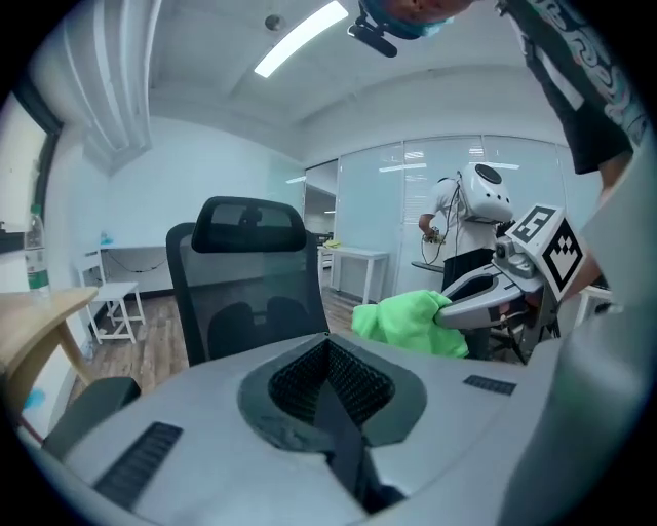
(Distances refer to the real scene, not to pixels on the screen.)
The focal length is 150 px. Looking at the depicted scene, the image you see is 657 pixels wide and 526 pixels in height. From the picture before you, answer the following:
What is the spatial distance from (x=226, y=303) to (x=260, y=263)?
16.7 cm

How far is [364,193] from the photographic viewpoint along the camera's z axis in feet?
7.489

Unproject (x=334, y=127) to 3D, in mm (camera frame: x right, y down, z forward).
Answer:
(151, -2514, 2419)

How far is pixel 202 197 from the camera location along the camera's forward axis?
1.781 m

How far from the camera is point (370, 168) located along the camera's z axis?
217.2 cm

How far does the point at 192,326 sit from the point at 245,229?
1.057 ft

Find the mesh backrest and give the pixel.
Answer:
(246, 277)

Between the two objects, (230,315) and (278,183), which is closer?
(230,315)

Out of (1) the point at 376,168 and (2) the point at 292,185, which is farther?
(2) the point at 292,185

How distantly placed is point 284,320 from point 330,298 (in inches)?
76.13

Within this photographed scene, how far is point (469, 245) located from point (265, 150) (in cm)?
317.7

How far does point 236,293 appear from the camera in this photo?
1.370 feet

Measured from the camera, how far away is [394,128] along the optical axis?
1.800 meters

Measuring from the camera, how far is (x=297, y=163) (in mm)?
2925

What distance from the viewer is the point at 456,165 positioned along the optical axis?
142.7cm

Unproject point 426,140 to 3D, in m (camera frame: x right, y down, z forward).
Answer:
(1.379, -1.647, 1.589)

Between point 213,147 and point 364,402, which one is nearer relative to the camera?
point 364,402

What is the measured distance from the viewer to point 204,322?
33.6 cm
